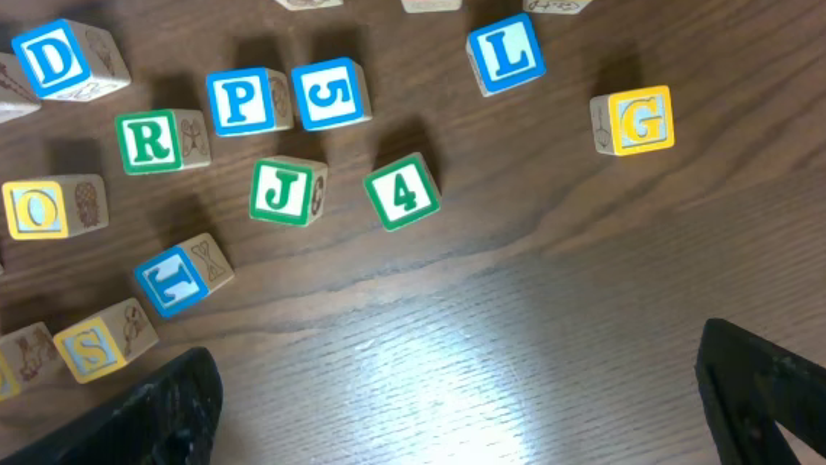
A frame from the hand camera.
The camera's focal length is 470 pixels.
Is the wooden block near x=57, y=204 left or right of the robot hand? left
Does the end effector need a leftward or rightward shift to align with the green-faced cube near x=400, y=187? left
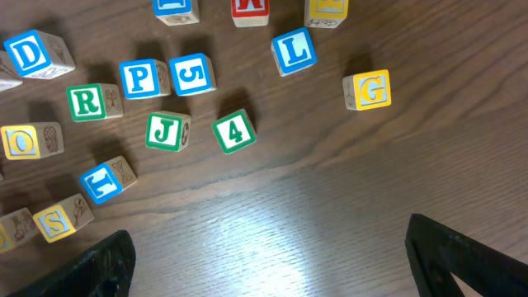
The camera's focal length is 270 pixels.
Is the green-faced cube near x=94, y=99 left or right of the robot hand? left
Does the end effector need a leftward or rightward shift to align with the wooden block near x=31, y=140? left
